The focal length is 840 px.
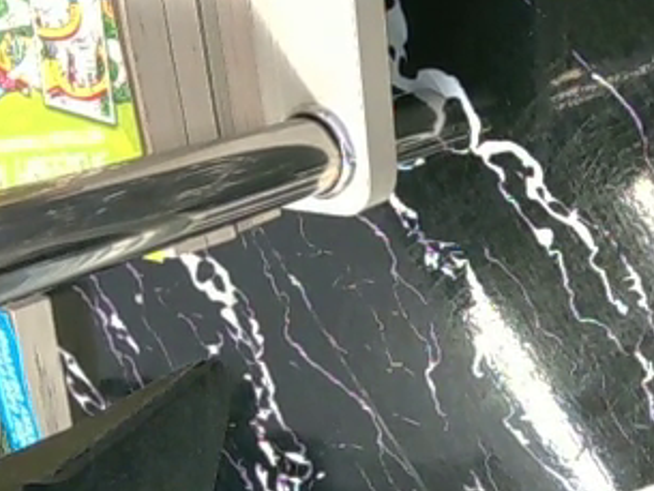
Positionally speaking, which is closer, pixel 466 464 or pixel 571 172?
pixel 571 172

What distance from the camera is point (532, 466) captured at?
0.337 m

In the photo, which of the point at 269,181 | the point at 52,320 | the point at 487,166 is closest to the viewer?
the point at 269,181

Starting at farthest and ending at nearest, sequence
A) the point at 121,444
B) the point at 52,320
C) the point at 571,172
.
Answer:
the point at 52,320, the point at 571,172, the point at 121,444

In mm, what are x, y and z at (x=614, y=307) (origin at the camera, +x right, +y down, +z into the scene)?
(104, 22, 292)

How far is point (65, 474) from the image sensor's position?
9.8cm

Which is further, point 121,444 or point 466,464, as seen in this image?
point 466,464

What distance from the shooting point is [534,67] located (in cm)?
28.7

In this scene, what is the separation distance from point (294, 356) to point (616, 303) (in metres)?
0.174

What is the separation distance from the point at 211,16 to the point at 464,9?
0.303 ft

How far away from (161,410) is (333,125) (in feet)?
0.510

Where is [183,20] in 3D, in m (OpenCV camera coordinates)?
(-0.041, -0.065, 0.256)

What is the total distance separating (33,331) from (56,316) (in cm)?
1.6

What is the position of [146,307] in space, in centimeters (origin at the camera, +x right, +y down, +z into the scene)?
(-9.6, 3.4, 48.0)

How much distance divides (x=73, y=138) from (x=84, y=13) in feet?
0.135

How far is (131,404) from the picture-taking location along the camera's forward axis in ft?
0.413

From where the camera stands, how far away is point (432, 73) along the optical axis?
1.036 feet

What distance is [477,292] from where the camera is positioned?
33.1 cm

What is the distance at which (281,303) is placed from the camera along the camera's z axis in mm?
408

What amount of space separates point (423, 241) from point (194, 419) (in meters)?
0.216

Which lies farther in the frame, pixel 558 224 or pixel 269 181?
pixel 558 224

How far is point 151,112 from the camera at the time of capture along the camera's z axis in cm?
25.2

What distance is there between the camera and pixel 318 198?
10.86 inches
